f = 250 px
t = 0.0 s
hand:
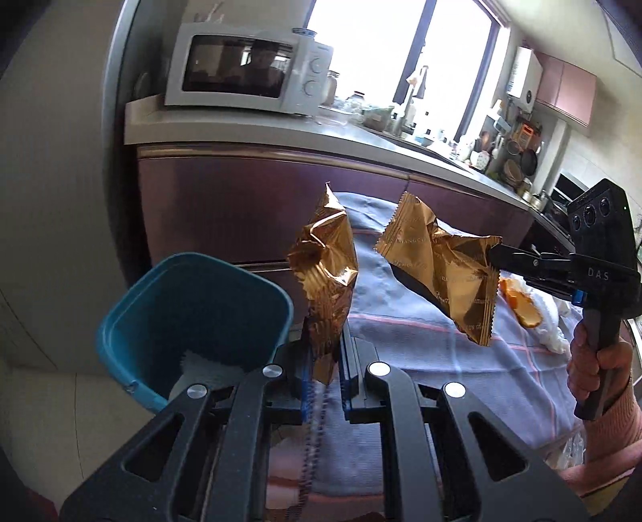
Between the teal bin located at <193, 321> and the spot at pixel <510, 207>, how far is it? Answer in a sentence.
I'd say 1.64m.
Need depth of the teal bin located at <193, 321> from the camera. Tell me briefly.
Roughly 0.34m from the viewpoint.
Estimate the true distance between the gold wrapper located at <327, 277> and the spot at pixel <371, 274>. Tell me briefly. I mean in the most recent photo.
Approximately 0.19m.
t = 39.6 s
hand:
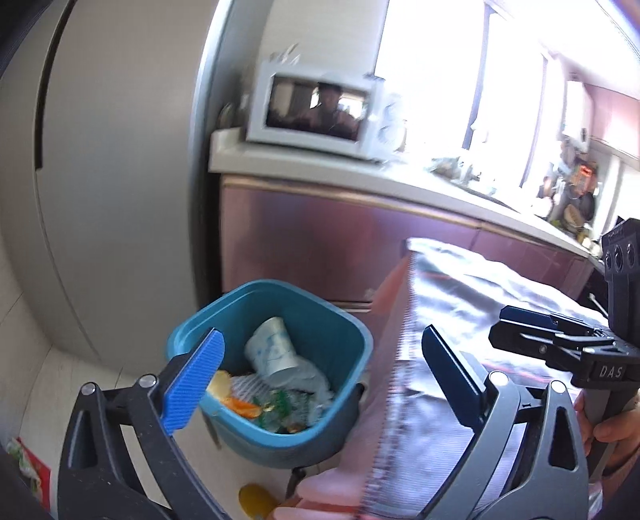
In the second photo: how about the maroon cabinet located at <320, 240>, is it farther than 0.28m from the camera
Yes.
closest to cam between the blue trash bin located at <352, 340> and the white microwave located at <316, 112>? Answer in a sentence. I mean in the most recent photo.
The blue trash bin is closer to the camera.
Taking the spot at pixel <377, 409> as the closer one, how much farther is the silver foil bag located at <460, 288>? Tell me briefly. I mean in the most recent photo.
by 0.12m
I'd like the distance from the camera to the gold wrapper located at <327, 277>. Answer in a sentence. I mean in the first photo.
The camera is 0.09m from the gold wrapper located at <327, 277>.
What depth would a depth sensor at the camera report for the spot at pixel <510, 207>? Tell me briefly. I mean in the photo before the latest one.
1.17m from the camera.
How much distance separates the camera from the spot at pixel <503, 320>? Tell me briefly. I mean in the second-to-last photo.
0.28m, roughly.
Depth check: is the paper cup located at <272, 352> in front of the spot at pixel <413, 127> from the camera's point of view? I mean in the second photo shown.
Yes.
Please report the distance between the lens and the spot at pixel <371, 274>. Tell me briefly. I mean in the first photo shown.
About 0.28m from the camera.
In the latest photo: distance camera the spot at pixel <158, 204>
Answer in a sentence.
I'd estimate 0.38m.
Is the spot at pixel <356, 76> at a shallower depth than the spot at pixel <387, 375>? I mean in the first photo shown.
No.
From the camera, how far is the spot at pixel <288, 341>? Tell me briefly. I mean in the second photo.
Roughly 0.31m.
